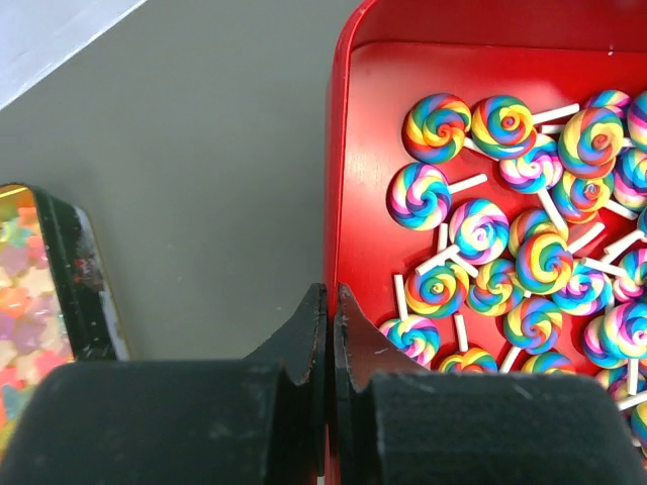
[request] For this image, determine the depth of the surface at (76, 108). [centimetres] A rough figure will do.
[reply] 30
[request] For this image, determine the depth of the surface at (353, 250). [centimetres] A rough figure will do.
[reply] 17
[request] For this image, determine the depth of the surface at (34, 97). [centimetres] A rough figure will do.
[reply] 30
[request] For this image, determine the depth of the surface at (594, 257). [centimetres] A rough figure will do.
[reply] 17
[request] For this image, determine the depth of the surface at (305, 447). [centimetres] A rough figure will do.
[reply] 6
